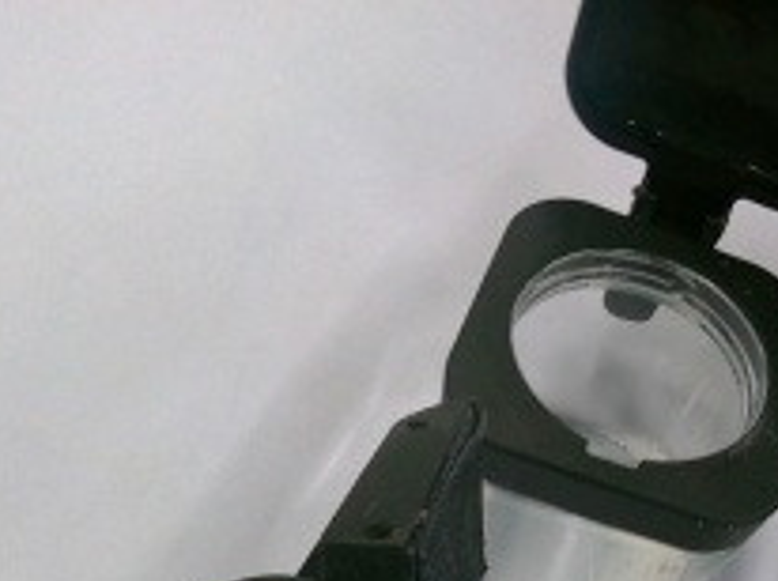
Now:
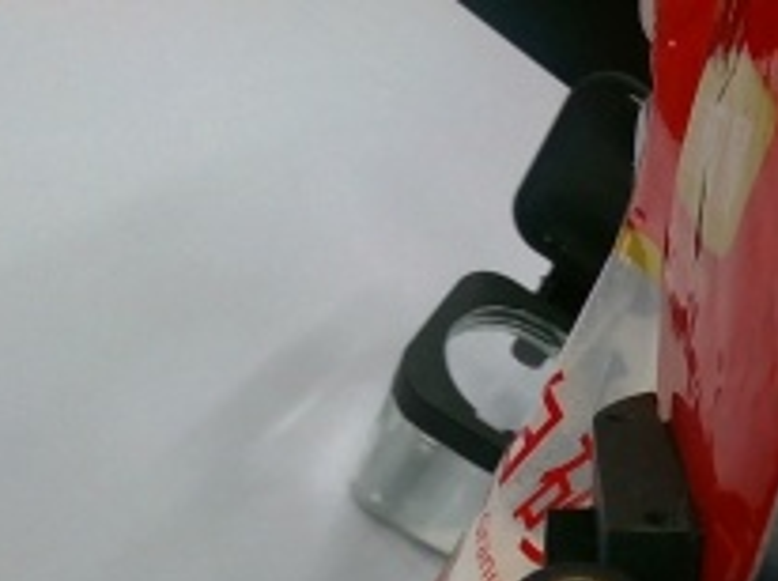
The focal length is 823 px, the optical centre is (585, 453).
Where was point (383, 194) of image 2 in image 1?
[384, 129]
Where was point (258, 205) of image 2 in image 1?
[220, 185]
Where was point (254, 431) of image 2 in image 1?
[273, 510]
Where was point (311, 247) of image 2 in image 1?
[302, 224]
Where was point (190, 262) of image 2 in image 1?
[141, 286]
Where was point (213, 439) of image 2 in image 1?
[216, 536]
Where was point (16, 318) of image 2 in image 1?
out of view
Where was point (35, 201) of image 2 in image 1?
out of view
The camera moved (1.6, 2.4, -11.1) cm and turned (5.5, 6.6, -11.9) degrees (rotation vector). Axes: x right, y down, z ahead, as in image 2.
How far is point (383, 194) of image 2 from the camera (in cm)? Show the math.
Same point in image 1: (384, 129)
Lens distortion: small
Without the rotation = (384, 129) rotated by (-5.5, -6.6, 11.9) degrees = (354, 165)
Shift in x = 354 − 383 = -29 px
Pixels from centre = 354 − 585 = -231 px
Depth = (focal length × move right − pixels from centre × move ahead) ÷ shift = (823 × 1.6 − (-231) × (-11.1)) ÷ (-29) = (1316.8 − 2564.1) ÷ (-29) = -1247.3 ÷ (-29) = 43.0 cm
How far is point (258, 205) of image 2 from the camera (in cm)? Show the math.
Same point in image 1: (220, 185)
Lens distortion: small
Without the rotation = (220, 185) rotated by (-5.5, -6.6, 11.9) degrees = (173, 177)
Shift in x = 173 − 258 = -85 px
Pixels from centre = 173 − 585 = -412 px
Depth = (focal length × move right − pixels from centre × move ahead) ÷ shift = (823 × 1.6 − (-412) × (-11.1)) ÷ (-85) = (1316.8 − 4573.2) ÷ (-85) = -3256.4 ÷ (-85) = 38.3 cm
